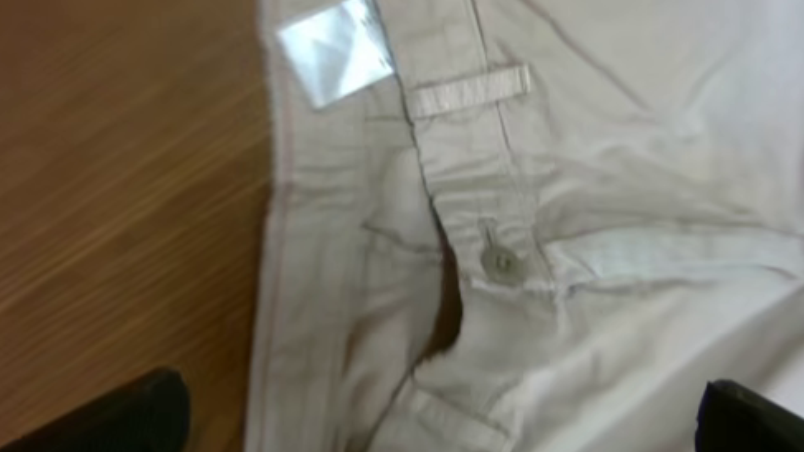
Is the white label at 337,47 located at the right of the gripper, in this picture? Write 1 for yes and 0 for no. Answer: 0
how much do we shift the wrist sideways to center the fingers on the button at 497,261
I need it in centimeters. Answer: 2.4 cm right.
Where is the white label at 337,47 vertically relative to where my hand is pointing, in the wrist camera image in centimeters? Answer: 3.2 cm up.
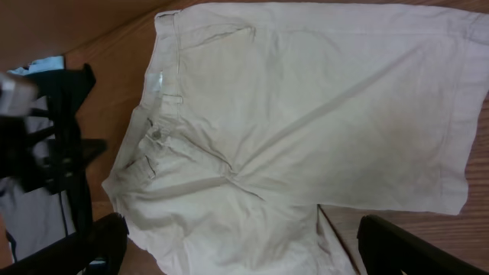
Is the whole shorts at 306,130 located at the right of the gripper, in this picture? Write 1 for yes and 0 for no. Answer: 1
